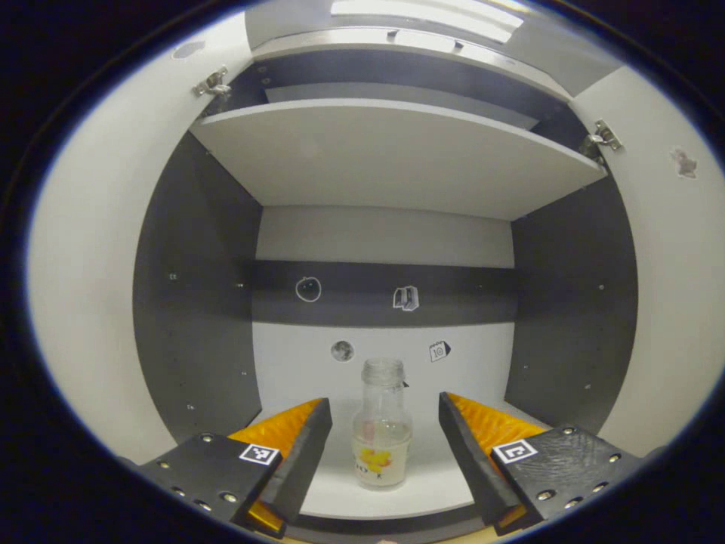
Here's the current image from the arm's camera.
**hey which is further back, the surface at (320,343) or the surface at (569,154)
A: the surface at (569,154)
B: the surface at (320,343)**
B

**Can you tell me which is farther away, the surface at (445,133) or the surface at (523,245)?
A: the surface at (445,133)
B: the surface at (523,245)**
B

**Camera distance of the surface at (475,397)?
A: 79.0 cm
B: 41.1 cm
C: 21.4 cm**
B

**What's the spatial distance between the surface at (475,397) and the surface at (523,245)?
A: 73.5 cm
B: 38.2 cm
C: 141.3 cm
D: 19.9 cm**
B

